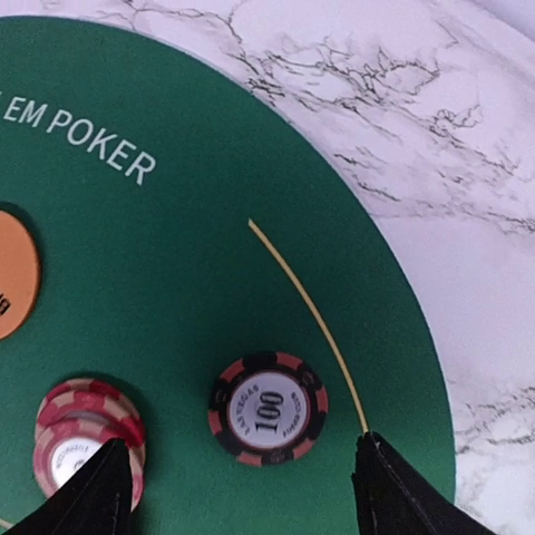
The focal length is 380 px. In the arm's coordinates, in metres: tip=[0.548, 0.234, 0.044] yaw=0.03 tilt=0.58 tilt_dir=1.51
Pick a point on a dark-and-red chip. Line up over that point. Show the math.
Dark-and-red chip: at (268, 411)
Spot straight below the gripper: (239, 429)
Error right in the picture ≈ 0.009 m
Error up in the picture ≈ 0.006 m
Picture right, in the arm's axes = (cos(yaw), sin(yaw)) = (cos(0.03), sin(0.03)) = (1.000, 0.030)
Picture up, in the arm's axes = (-sin(yaw), cos(yaw)) = (-0.030, 1.000)
Move = error right × picture right + error up × picture up = 0.009 × (1.000, 0.030) + 0.006 × (-0.030, 1.000) = (0.009, 0.006) m
Goal = tip + move = (0.548, 0.234) + (0.009, 0.006) = (0.557, 0.240) m
Length of the move = √(0.009² + 0.006²) = 0.011 m
Lined up before the move (within 0.02 m)? 0.011 < 0.02, so yes
